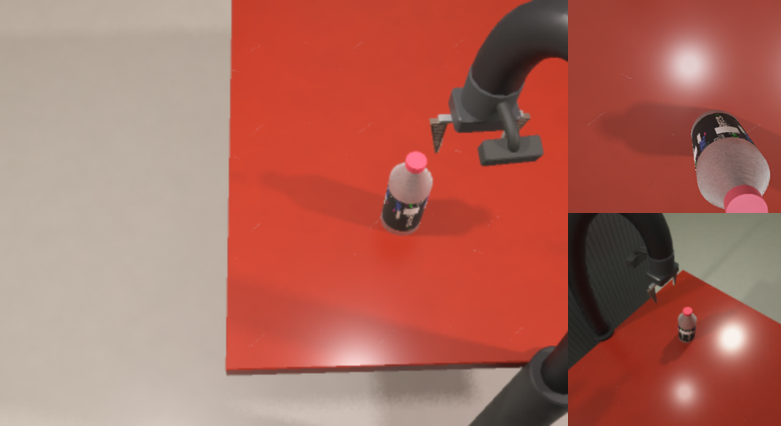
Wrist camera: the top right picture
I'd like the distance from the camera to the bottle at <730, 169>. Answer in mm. 230 millimeters
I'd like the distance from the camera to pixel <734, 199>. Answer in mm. 202 millimeters
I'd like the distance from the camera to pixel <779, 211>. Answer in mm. 398 millimeters
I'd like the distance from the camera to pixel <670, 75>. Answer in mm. 355 millimeters
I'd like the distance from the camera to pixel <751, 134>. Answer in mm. 371 millimeters
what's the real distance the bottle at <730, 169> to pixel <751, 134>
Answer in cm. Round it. 15 centimeters
